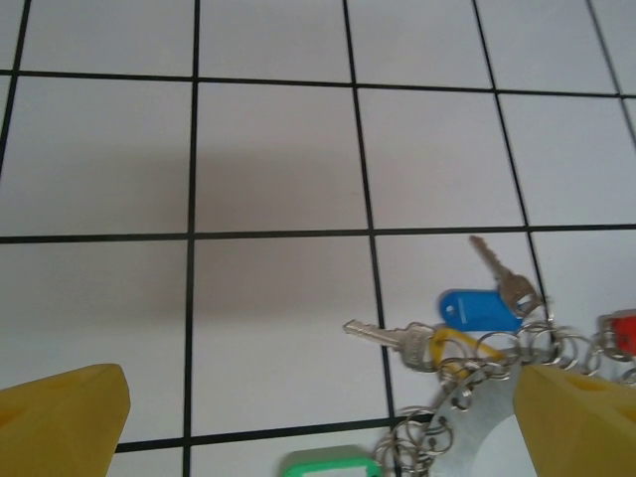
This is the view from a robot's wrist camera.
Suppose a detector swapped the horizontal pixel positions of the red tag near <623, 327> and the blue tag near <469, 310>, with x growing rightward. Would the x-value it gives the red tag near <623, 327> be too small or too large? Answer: Too small
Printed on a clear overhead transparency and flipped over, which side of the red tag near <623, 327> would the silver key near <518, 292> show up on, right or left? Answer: Right
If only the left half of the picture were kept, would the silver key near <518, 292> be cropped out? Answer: Yes
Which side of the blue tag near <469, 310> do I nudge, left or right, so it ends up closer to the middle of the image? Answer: Right
